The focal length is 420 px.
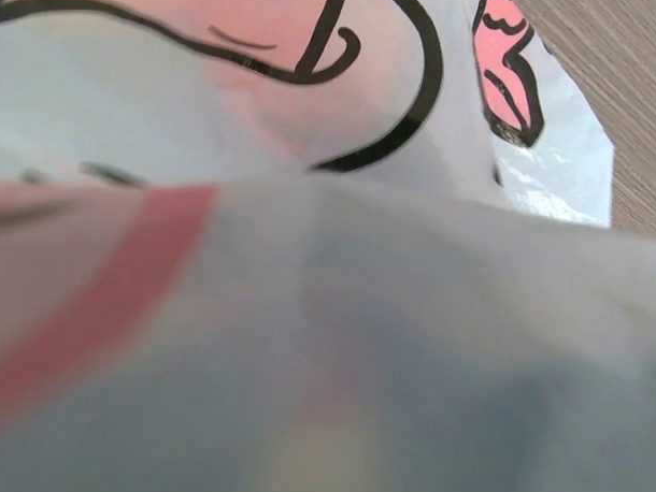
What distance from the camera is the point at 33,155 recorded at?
0.164 m

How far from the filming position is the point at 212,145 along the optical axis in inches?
7.15

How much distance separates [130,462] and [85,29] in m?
0.184

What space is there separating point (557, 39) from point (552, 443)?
25.4 centimetres

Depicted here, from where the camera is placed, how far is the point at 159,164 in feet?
0.579

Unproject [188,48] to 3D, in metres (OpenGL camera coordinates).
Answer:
(-0.058, 0.082, -0.174)

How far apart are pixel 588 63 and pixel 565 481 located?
26.8cm

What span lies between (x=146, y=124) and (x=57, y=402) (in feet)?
0.539

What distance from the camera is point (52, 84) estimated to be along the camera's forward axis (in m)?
0.164

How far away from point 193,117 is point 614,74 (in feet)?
0.770

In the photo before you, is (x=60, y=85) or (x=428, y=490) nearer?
(x=428, y=490)

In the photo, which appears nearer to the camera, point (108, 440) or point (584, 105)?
point (108, 440)

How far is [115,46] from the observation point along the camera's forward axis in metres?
0.167

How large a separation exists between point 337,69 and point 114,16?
0.092 meters

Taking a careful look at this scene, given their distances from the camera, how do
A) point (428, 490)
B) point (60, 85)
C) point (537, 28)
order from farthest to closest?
point (537, 28)
point (60, 85)
point (428, 490)

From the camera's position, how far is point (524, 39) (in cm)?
21.6

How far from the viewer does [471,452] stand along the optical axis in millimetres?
30

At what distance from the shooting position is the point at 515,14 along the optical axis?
0.211 metres

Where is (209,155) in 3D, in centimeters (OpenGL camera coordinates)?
(-5.1, 3.9, -18.1)

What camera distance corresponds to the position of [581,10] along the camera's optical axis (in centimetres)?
22.3

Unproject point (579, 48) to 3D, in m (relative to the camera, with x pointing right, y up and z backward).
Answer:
(0.137, 0.108, -0.230)

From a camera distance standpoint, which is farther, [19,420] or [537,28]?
[537,28]

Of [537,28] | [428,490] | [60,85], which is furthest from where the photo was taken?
[537,28]
